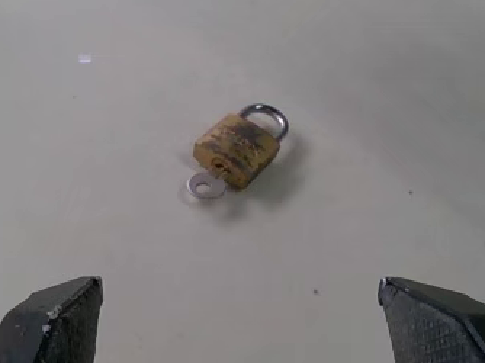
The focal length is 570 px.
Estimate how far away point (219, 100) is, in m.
0.231
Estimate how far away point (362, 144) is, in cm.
22.8
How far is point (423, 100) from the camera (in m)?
0.248
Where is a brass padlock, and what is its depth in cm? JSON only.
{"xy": [235, 148], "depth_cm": 20.7}
